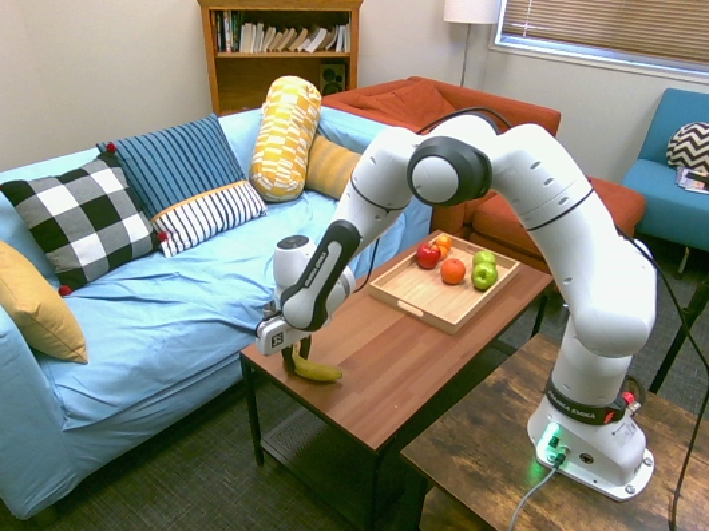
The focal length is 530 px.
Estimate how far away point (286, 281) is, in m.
1.097
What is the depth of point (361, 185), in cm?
90.2
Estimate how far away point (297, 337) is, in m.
1.209
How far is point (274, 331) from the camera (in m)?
1.148
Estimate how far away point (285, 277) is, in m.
1.093
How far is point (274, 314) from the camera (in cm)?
114.9
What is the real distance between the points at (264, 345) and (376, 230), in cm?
38.8
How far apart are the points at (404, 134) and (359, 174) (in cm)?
10.3
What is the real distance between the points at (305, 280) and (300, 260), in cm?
10.2
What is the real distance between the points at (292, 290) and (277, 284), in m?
0.113
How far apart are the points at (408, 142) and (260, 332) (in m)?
0.522
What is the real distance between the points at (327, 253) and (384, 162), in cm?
19.0
